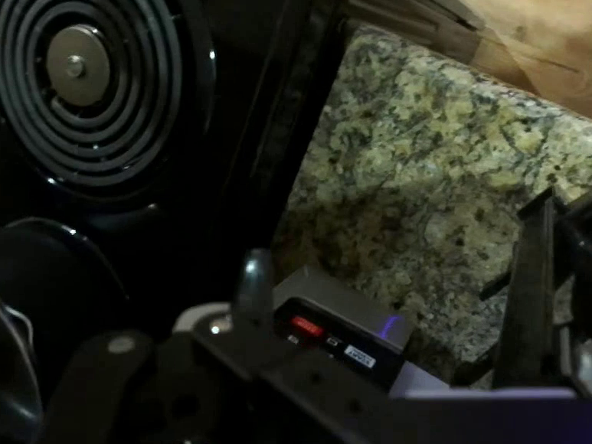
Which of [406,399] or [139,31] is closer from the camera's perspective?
[406,399]

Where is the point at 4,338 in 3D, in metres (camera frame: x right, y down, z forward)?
(-0.208, 0.084, 0.416)

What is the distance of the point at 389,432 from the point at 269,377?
0.02m

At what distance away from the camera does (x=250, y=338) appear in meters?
0.11

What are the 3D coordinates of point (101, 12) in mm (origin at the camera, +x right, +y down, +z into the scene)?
(-142, -154, 419)

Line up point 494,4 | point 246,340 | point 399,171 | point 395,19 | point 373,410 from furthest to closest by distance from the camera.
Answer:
1. point 494,4
2. point 395,19
3. point 399,171
4. point 246,340
5. point 373,410

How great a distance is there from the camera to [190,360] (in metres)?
0.11

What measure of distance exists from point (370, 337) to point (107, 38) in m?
0.29

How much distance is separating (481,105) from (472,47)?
79.0cm

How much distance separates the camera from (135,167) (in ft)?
1.46

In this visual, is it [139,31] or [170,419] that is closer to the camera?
[170,419]

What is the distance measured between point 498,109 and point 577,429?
335 millimetres

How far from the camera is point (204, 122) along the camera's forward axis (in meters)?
0.42

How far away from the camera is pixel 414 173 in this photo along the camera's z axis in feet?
1.39

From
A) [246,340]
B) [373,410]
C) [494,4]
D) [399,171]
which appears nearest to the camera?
[373,410]

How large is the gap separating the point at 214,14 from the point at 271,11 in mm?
42

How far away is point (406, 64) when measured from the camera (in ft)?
1.33

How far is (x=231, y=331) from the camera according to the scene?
4.48 inches

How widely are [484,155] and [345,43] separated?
0.13 meters

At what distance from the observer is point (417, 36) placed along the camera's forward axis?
2.019ft

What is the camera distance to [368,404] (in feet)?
0.28

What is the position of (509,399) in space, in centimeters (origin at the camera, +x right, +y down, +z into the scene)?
(3.7, 3.1, 9.5)

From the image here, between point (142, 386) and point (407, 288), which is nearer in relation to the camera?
point (142, 386)
